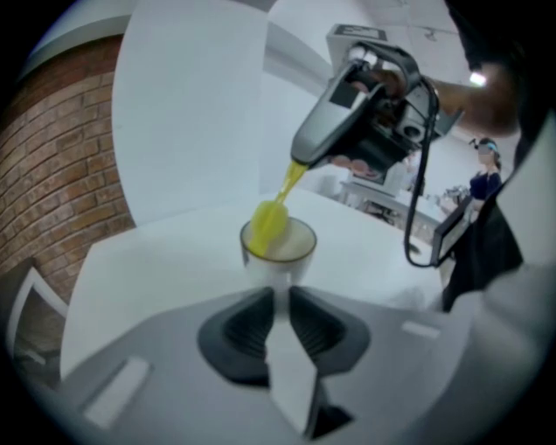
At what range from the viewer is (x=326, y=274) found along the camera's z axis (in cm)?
20.0

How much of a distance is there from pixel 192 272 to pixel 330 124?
246mm

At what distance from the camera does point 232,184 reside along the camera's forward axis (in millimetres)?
402

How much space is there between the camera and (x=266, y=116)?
1.723ft

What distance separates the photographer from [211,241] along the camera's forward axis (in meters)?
0.245

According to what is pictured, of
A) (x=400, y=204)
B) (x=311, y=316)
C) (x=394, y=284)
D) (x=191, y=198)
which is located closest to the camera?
(x=311, y=316)

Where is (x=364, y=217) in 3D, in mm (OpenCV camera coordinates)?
(289, -18, 396)

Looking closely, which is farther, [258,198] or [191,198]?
[258,198]

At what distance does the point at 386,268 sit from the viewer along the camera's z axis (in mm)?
207

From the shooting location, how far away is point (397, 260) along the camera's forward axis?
22.7 cm

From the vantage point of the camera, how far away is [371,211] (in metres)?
2.148

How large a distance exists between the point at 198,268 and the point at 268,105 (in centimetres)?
71.1

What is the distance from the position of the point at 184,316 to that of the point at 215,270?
7.9 cm

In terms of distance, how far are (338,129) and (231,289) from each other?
0.210m

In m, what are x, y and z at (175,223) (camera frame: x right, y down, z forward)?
(-0.260, 0.002, 0.286)

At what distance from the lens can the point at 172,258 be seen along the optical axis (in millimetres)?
194

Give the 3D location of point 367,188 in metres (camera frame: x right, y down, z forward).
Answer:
(0.676, -0.258, 0.866)

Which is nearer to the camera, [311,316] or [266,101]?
[311,316]

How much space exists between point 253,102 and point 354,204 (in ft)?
5.395

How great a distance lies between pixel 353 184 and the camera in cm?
93.0

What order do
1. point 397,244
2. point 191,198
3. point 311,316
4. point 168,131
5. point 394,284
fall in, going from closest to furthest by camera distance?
point 311,316, point 394,284, point 168,131, point 397,244, point 191,198

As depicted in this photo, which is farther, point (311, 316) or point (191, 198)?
point (191, 198)

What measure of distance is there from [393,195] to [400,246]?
30.47 inches
